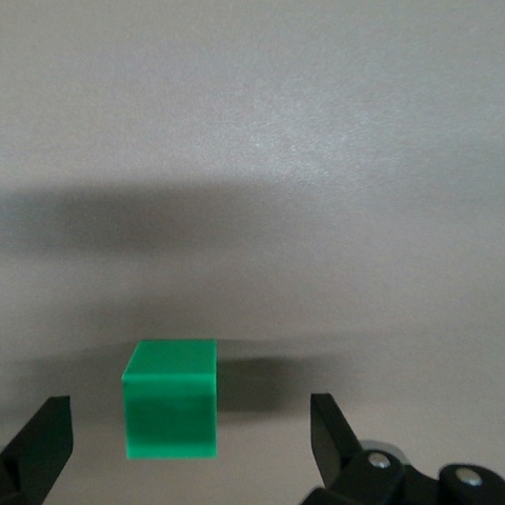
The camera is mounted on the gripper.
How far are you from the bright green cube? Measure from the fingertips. ~2cm
